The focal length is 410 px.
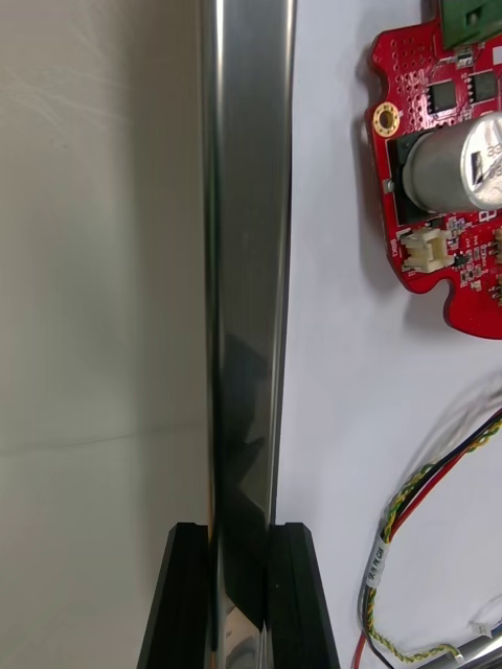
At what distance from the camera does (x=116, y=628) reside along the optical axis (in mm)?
168

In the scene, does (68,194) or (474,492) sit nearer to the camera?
(68,194)

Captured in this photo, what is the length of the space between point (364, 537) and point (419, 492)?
1.27 inches

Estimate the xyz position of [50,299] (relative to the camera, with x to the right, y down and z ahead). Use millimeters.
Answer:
(-51, -9, 109)

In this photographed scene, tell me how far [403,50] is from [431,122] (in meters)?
0.02

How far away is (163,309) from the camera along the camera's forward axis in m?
0.12

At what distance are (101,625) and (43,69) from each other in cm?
19.3

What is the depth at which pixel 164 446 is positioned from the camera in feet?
0.45

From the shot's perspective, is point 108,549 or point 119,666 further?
point 119,666

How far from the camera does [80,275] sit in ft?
0.35

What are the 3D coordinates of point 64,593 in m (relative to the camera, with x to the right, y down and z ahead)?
(-0.067, 0.098, 0.154)

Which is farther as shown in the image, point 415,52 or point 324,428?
point 324,428

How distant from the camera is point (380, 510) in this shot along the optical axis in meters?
0.18

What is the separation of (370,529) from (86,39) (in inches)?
7.95

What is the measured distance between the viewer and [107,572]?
15.4 centimetres

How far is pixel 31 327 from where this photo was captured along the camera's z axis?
11.1 cm

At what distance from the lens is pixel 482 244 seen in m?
0.14
